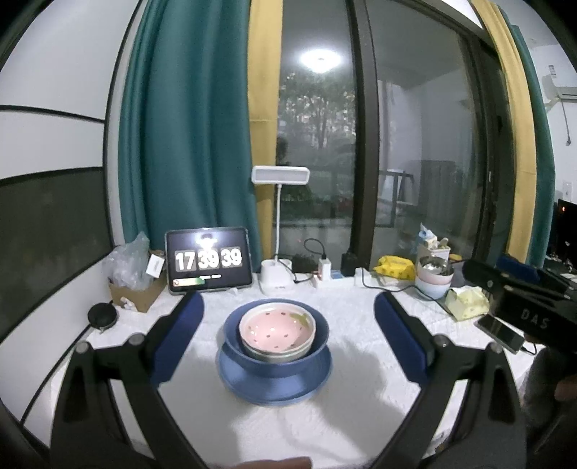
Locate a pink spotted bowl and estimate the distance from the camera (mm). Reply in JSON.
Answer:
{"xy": [277, 327], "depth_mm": 374}

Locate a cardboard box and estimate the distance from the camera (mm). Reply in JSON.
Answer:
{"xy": [135, 292], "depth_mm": 430}

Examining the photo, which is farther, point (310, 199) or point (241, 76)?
point (310, 199)

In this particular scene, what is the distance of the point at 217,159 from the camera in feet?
1.914

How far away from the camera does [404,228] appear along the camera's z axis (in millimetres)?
860

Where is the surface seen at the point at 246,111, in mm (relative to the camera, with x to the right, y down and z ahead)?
(-104, -315, 506)

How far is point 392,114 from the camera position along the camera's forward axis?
70.0 centimetres

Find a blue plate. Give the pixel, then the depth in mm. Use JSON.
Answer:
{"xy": [274, 388], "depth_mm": 283}

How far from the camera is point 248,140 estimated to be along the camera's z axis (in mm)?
540

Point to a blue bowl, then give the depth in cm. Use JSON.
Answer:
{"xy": [321, 339], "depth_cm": 31.0}

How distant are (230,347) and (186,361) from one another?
0.500ft

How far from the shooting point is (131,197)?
534mm

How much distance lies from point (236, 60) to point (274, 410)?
756 mm

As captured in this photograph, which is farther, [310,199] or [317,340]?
[310,199]

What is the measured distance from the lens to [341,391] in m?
0.293

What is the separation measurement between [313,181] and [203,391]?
71.6 cm

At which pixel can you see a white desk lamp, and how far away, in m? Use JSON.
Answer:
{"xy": [280, 278], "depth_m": 0.640}

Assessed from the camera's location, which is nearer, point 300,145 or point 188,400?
point 188,400

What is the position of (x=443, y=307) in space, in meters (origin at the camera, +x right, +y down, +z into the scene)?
(0.440, 0.210, 0.483)

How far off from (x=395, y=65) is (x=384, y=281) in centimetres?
85.6

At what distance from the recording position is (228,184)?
603mm

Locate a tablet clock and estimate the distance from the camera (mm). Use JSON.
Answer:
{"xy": [208, 265], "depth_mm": 592}

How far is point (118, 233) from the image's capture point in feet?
1.710
